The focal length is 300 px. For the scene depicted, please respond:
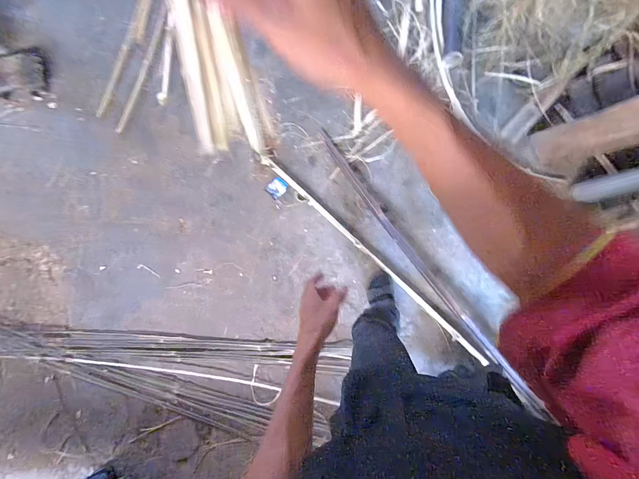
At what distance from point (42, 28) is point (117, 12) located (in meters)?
0.321

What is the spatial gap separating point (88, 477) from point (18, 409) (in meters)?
0.488

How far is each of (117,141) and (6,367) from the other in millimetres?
1183

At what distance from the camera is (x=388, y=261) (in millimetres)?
1152

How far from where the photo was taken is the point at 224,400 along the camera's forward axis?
1308mm

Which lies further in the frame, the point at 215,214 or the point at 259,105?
the point at 215,214

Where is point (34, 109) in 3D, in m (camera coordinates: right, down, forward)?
(-1.310, -0.597, 1.360)

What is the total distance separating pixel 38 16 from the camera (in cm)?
125.0

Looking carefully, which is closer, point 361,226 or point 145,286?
point 361,226

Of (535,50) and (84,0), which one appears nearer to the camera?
(535,50)

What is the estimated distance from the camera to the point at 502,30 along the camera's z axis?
0.988 m

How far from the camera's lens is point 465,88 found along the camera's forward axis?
1.040 metres

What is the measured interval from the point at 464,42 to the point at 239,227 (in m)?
1.074

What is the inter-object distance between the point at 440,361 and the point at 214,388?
37.39 inches

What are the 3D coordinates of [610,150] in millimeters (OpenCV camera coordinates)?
(868, -265, 883)

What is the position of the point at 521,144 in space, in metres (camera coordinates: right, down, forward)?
(0.709, -0.333, 1.038)

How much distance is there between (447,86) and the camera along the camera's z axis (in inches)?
40.87

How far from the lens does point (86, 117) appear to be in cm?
139.8

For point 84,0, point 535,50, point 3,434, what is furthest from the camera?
point 3,434

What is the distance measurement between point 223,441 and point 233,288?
2.250 ft

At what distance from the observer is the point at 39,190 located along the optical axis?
1326 mm

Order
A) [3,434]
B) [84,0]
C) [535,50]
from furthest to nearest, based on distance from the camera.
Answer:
[3,434] → [84,0] → [535,50]

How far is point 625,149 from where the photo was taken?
855 mm
